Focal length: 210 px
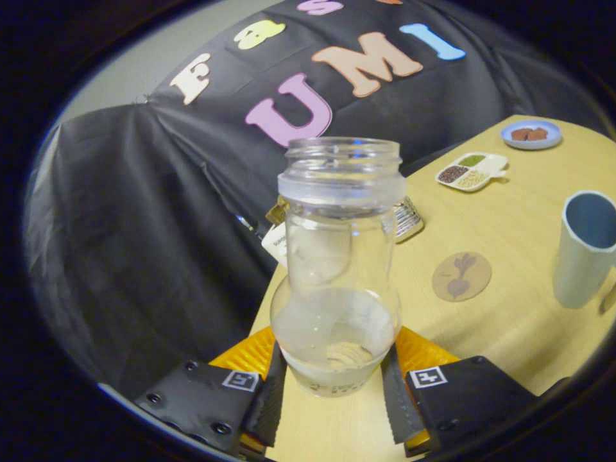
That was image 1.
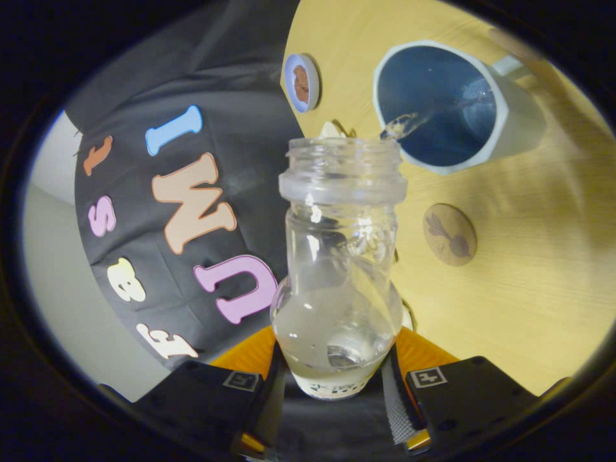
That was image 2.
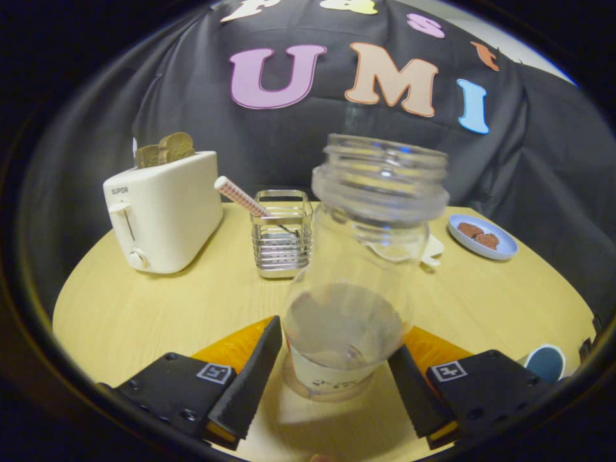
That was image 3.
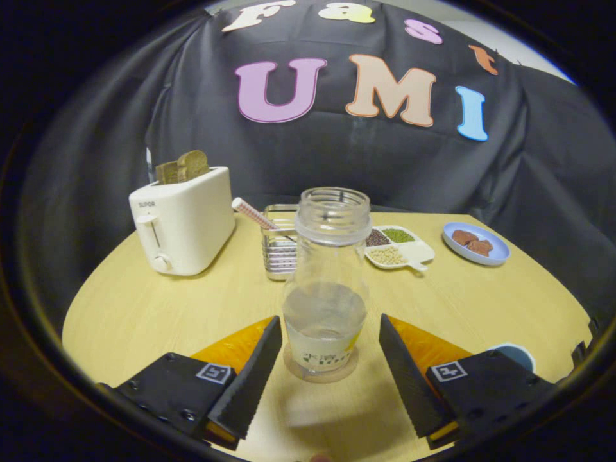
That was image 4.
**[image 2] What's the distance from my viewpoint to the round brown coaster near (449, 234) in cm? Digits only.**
21.8

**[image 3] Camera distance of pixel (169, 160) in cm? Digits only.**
25.4

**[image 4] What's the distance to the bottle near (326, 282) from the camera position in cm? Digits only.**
10.5

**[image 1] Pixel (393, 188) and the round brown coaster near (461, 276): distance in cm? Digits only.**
24.2

